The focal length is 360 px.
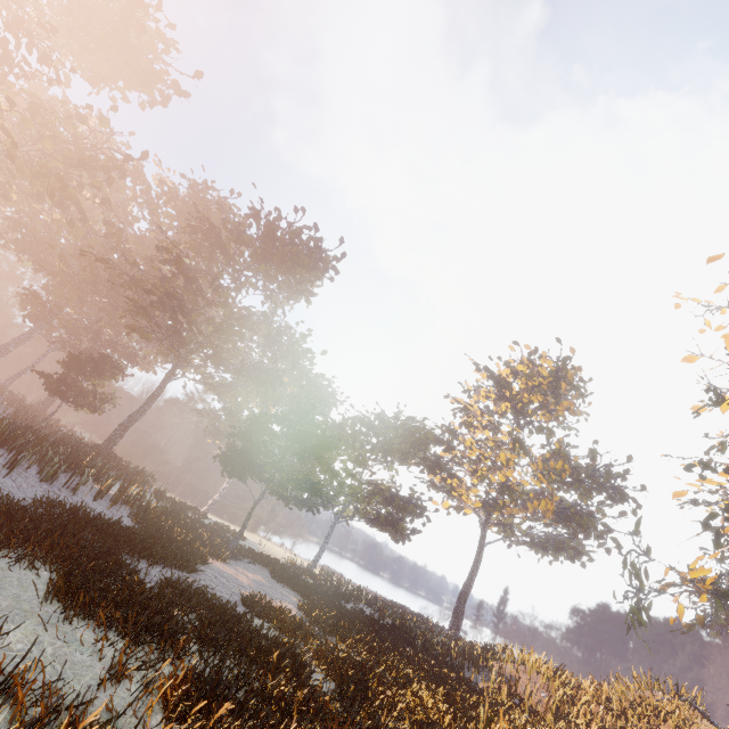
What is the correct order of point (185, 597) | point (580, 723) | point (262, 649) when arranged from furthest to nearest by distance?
point (580, 723) → point (185, 597) → point (262, 649)

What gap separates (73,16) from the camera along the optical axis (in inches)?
1108

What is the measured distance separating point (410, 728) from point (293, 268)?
3374 cm

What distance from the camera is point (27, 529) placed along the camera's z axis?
844 centimetres

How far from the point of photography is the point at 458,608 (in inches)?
1457

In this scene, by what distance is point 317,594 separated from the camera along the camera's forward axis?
19938 millimetres

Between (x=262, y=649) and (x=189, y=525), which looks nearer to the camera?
(x=262, y=649)

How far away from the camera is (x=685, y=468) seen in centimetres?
1656

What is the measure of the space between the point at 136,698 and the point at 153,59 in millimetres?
49233

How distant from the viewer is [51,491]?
44.2 feet

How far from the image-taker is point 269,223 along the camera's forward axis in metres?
31.6

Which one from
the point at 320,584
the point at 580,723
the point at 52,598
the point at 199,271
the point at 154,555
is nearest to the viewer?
the point at 52,598

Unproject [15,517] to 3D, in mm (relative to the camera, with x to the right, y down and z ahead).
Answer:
(-8366, 3671, 8734)

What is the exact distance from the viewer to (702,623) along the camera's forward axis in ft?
77.3

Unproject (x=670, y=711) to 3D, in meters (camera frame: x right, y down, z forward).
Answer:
(14.95, 16.95, 17.81)

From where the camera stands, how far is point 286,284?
35.6 meters

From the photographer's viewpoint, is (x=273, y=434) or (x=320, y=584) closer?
(x=273, y=434)

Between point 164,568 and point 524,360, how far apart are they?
41146 millimetres

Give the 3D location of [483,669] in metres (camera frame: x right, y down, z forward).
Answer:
(6.08, 15.57, 18.62)

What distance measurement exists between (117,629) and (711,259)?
991 inches

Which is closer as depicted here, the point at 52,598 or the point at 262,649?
the point at 52,598

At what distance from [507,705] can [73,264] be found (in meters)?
54.6

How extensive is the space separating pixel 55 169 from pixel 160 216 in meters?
13.3
